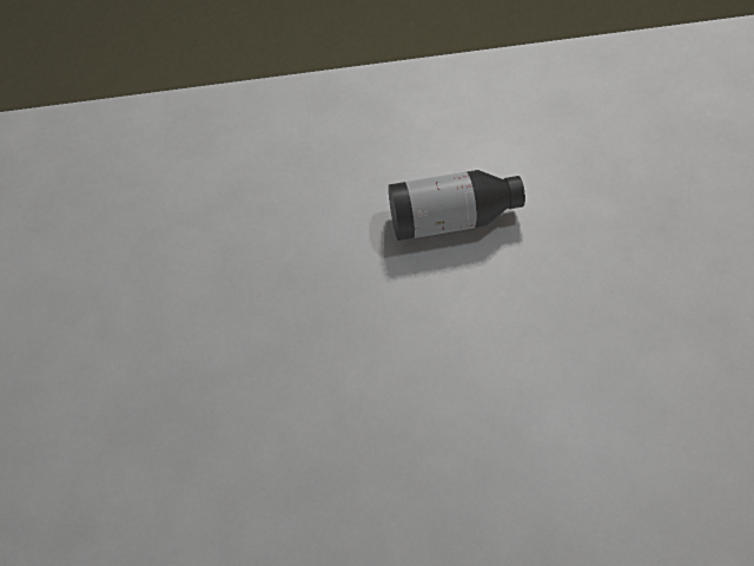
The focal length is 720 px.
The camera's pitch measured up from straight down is 33 deg.
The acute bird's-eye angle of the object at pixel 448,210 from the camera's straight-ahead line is 85 deg.
